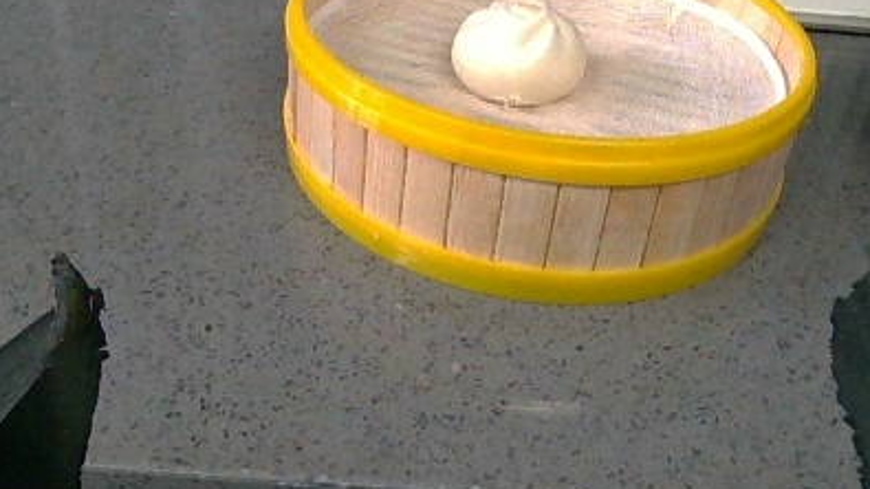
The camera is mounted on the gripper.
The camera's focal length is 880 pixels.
the basket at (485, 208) side relative to gripper (left/right):
right
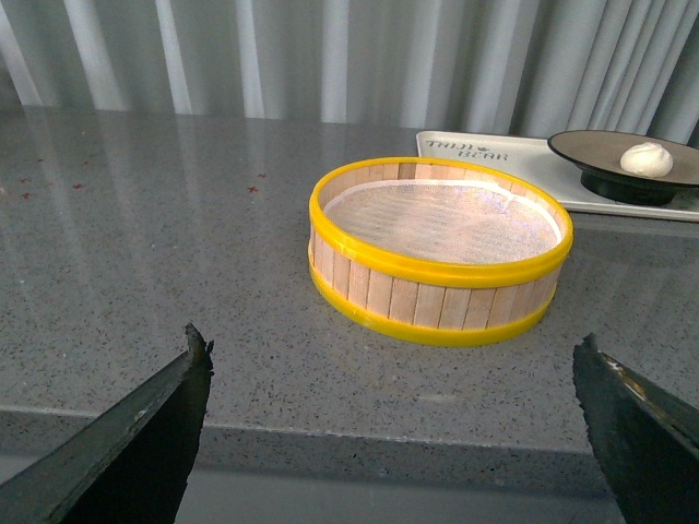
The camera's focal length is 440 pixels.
the basket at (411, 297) side relative to gripper (left/right):
right
